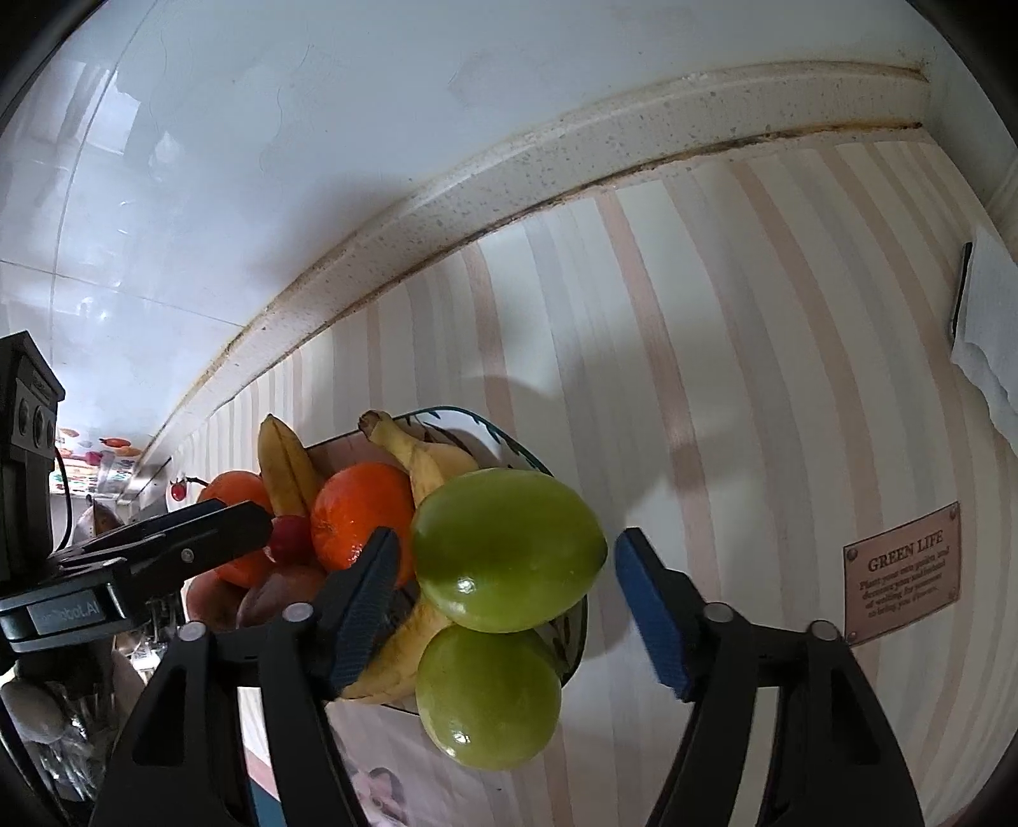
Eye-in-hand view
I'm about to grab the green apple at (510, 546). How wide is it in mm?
56
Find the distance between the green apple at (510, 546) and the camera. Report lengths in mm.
101
